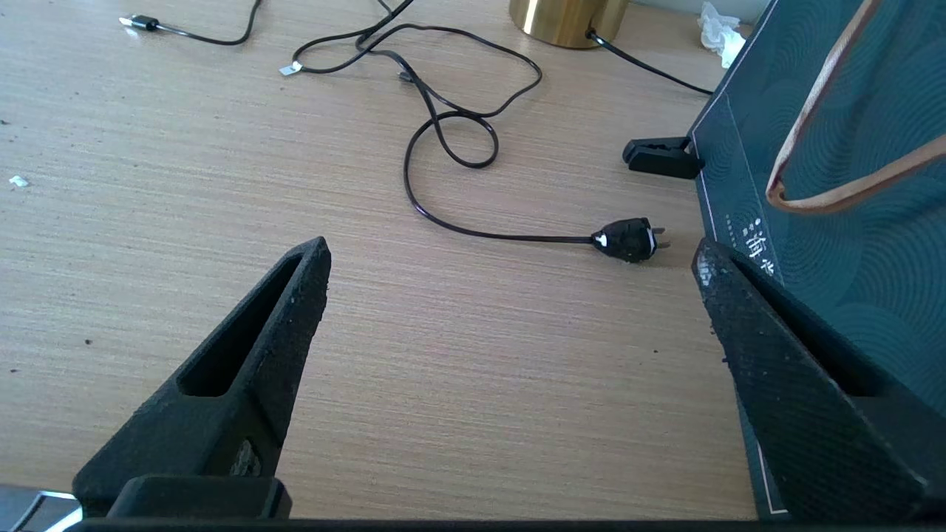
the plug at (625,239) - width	3.3 centimeters
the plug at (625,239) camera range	36.5 centimeters
